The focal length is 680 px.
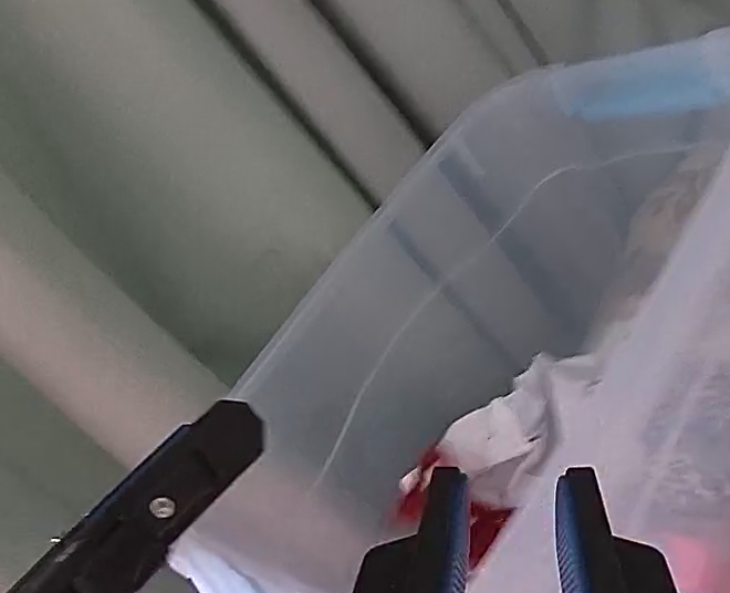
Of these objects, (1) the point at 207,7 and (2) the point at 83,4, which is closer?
(2) the point at 83,4

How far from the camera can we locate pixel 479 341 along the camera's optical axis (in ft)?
1.26

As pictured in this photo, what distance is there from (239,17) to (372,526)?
0.29m

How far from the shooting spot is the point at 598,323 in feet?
1.39

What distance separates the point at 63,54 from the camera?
0.33 meters

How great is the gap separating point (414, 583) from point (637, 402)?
9.3cm

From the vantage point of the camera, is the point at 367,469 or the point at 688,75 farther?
the point at 367,469

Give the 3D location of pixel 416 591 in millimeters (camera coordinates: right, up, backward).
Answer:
(6, -40, -87)

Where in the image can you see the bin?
(721, 302)

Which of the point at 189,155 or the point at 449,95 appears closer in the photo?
the point at 189,155

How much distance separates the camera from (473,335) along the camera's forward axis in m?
0.38

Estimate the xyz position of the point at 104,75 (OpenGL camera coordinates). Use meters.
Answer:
(-0.143, 0.115, -0.334)

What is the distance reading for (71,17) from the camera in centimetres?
31.6

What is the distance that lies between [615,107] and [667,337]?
0.642 ft

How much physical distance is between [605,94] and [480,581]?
0.852 ft

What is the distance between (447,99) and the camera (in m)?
0.42

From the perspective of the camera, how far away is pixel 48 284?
0.29 meters

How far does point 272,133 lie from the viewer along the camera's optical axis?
1.264 ft
